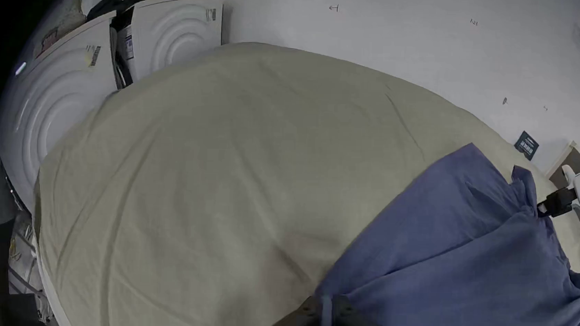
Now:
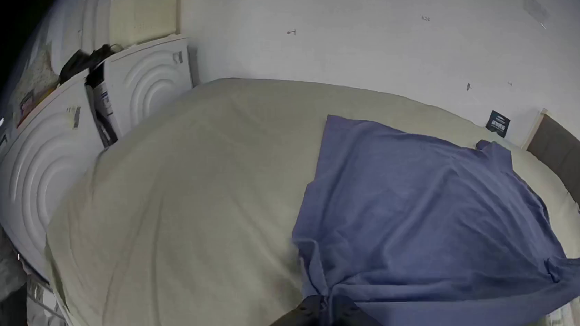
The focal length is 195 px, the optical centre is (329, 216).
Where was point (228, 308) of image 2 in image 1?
[197, 283]
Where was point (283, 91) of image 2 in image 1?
[316, 62]
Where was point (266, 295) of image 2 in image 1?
[251, 275]
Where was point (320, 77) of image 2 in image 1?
[355, 58]
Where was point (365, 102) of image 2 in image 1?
[400, 89]
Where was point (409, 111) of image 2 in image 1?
[443, 109]
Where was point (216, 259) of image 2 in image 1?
[197, 214]
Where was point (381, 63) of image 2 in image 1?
[421, 58]
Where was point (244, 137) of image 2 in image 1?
[266, 90]
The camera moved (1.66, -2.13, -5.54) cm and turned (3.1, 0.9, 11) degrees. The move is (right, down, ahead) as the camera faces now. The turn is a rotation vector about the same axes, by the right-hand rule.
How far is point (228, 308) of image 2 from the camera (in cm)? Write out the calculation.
Match in image 1: (197, 283)
Lens distortion: too large to triangulate
Depth by eye ≈ 16.4 cm
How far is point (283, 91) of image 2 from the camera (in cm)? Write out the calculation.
Match in image 1: (316, 62)
Lens distortion: too large to triangulate
Depth by eye ≈ 63.4 cm
